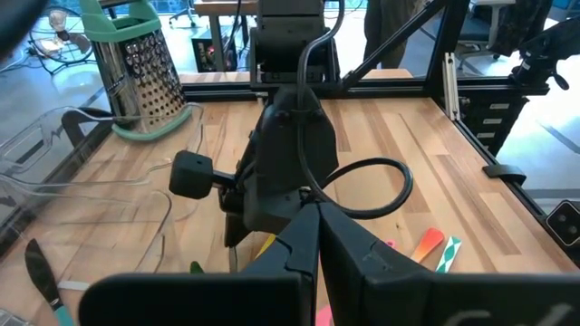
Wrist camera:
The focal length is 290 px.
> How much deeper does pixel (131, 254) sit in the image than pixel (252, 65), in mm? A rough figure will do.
105 mm
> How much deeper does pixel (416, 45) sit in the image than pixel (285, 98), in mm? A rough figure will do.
2985 mm
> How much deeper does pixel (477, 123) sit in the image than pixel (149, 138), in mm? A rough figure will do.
175 mm
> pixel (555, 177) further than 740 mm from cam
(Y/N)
Y
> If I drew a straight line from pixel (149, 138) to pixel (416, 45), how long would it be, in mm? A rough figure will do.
3369 mm
